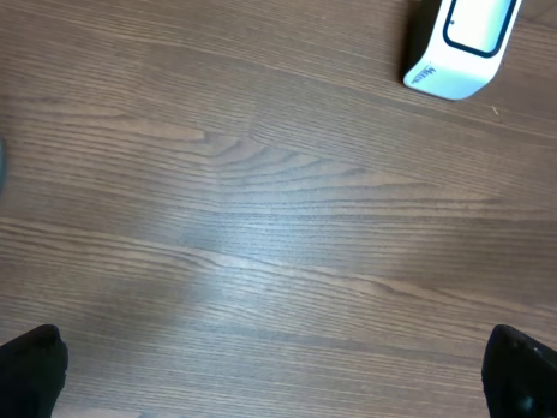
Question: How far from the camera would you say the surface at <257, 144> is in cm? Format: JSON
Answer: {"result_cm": 42.2}

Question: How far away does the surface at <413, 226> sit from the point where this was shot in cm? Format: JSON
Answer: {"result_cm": 46.2}

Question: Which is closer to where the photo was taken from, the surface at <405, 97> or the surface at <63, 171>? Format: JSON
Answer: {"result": "surface at <63, 171>"}

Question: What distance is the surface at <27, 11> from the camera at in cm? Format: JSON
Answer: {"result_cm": 37.4}

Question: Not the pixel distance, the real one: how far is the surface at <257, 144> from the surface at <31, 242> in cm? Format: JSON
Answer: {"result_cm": 24.2}

